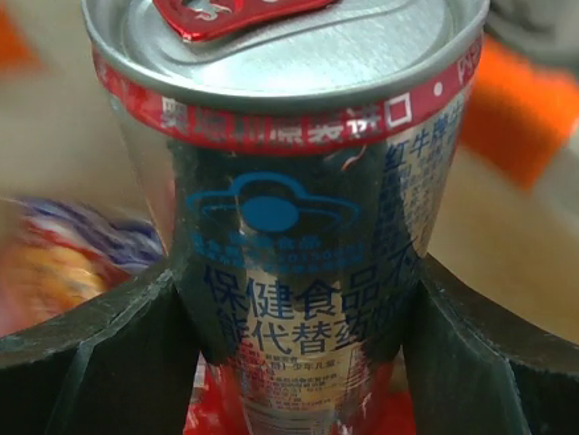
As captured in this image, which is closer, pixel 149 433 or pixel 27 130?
pixel 149 433

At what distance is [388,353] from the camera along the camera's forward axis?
12.1 cm

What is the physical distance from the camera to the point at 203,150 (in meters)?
0.07

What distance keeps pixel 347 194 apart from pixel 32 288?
144 millimetres

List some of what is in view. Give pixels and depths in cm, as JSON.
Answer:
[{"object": "slim silver-red can", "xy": [285, 138], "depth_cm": 6.3}]

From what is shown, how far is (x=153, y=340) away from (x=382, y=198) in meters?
0.05

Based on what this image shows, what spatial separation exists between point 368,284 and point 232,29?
0.05 m

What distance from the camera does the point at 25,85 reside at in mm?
182

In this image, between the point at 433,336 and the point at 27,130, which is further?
the point at 27,130

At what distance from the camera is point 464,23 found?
0.237 ft

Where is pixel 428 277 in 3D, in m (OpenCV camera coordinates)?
(0.030, 0.013, 0.112)

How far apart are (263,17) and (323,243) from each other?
0.03 m

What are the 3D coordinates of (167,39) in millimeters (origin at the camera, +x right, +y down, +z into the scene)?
(-17, -25, 72)

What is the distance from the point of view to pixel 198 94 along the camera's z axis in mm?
61

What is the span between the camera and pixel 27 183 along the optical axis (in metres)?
0.21

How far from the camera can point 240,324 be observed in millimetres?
99

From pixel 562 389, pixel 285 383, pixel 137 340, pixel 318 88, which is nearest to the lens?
pixel 562 389

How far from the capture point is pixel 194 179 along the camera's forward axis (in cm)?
7.2
